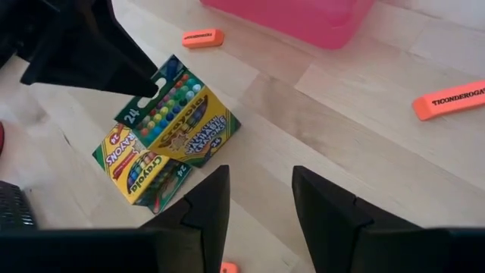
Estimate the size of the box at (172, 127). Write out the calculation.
Actual span ≈ 7.1 cm
Edges: (151, 150), (208, 88)
Apparent span = √((208 - 151)² + (150 - 88)²) = 84 px
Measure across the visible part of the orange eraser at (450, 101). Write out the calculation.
Actual span ≈ 2.1 cm
Edges: (447, 88), (453, 111)
Apparent span = √((453 - 447)² + (111 - 88)²) = 24 px
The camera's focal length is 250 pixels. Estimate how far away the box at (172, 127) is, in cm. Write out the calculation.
Distance from the camera = focal length × actual span / apparent span = 250 × 7.1 / 84 = 21.1 cm
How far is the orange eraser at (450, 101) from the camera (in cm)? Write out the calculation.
Distance from the camera = focal length × actual span / apparent span = 250 × 2.1 / 24 = 21.9 cm
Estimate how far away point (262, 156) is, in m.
0.27
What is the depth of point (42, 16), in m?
0.13
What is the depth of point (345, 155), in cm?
24.3
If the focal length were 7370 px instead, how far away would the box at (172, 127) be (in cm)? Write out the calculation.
Distance from the camera = focal length × actual span / apparent span = 7370 × 7.1 / 84 = 622.9 cm
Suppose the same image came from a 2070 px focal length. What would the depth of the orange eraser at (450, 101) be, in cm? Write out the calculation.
Distance from the camera = focal length × actual span / apparent span = 2070 × 2.1 / 24 = 181.1 cm
